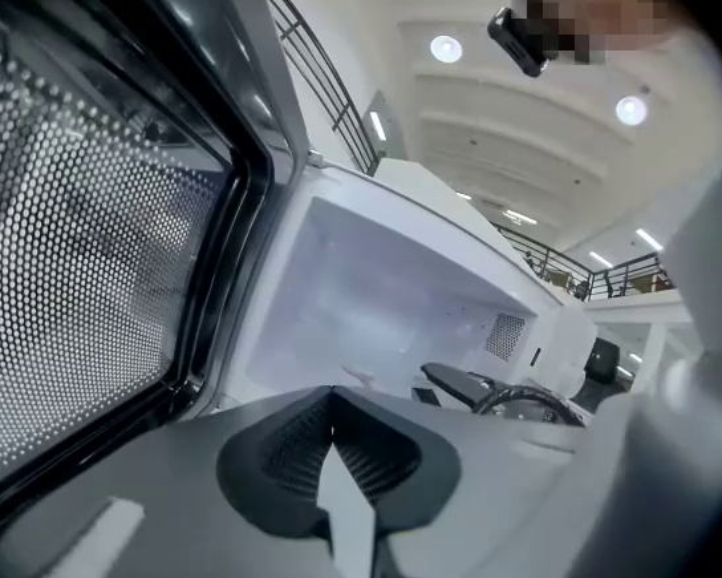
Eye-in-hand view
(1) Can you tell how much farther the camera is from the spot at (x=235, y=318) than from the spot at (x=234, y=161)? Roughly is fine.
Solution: Approximately 5 cm
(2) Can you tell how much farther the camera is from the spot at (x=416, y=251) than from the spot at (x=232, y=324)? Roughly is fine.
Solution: Approximately 7 cm
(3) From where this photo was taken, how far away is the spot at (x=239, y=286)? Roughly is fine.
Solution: Approximately 11 cm
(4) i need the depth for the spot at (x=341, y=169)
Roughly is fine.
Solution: Approximately 15 cm
